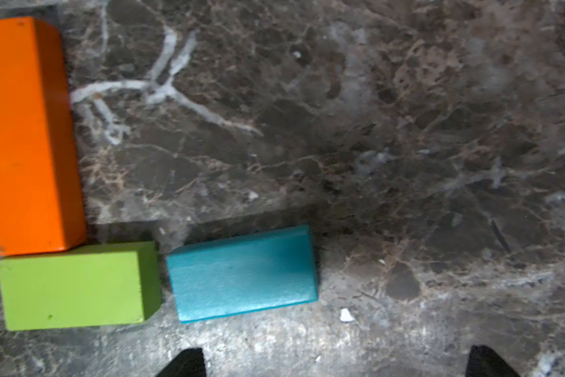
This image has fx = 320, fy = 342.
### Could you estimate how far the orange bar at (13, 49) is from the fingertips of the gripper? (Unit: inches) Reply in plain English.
From the fingertips, the distance to the orange bar at (13, 49) comes to 6.5in.

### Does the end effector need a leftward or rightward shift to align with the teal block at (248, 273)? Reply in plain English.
For alignment with the teal block at (248, 273), the direction of travel is left.

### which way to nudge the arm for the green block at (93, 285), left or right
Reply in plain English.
To grasp the green block at (93, 285), the jaws have to slide left.

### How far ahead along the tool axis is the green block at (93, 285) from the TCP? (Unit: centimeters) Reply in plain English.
Along the gripper's pointing direction, the green block at (93, 285) lies ahead of the fingertips by 3.9cm.

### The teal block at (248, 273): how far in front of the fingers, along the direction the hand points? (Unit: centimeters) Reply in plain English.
Moving straight along its axis, the tool tip reaches the level of the teal block at (248, 273) after 4.2cm.

